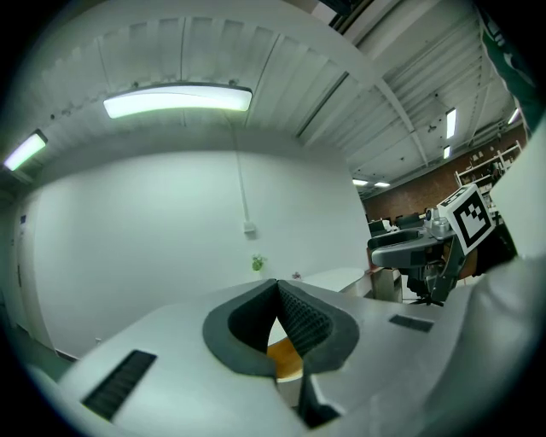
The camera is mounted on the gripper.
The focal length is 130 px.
Q: How much more depth does point (x=383, y=157) have than point (x=205, y=205), in m? Tell me briefly.
A: Depth difference is 1.56m.
Q: Of point (x=380, y=123) and point (x=180, y=131), which is a longer way from the camera? Tell me briefly.
A: That's point (x=380, y=123).
Q: Quick one: depth of point (x=356, y=212), in m? Tell me briefly.
A: It's roughly 1.85m from the lens.
Q: Which sits further from the lens, point (x=173, y=266) or point (x=310, y=260)? Tell me briefly.
A: Farther: point (x=310, y=260)
Q: What's the spatial distance between point (x=383, y=157) and point (x=380, y=123), in m? Tell me briefly.
A: 1.45m or so.
Q: Distance from point (x=205, y=205) to point (x=180, y=131), in m? Tell me briefly.
A: That's roughly 0.96m.
